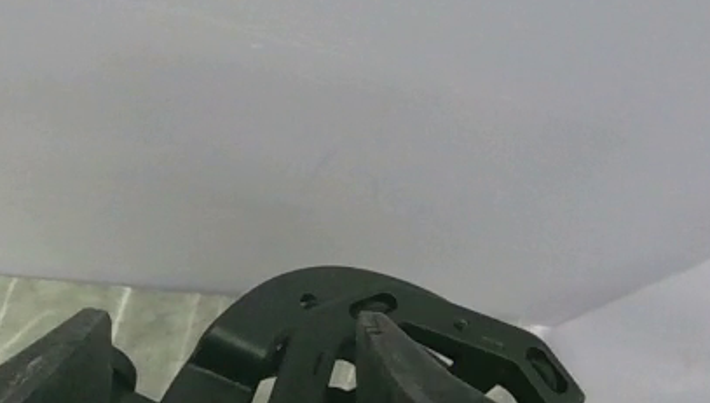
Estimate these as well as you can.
Query: what's the real distance the spot at (323, 246) to the spot at (609, 325)
Result: about 270 mm
Query: Depth-wise, the spot at (609, 325) or the spot at (648, 117): which comes first?
Result: the spot at (648, 117)
Query: hey which is further back, the spot at (70, 61) or the spot at (323, 246)
Result: the spot at (323, 246)
Query: Depth to the spot at (578, 370), please.
Result: about 627 mm
Query: dist the spot at (689, 374) to the spot at (489, 300)?
Result: about 142 mm
Query: Camera distance of the spot at (489, 300)?
Result: about 583 mm
